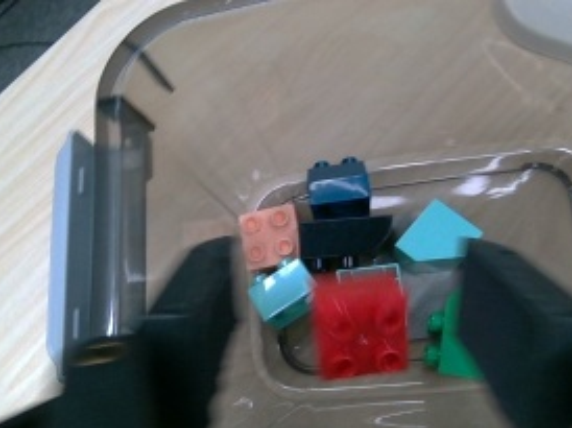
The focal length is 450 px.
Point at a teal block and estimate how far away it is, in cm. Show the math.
Pixel: (433, 241)
Opposite edges: (420, 261), (458, 214)
Size in pixels = sqrt((458 - 420)**2 + (261 - 214)**2) = 60 px
Actual size ~ 3.0 cm
Distance = focal length * actual size / size in pixels = 450 * 3.0 / 60 = 22.5 cm
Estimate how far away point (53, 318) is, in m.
0.151
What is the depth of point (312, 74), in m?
0.295
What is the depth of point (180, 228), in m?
0.270
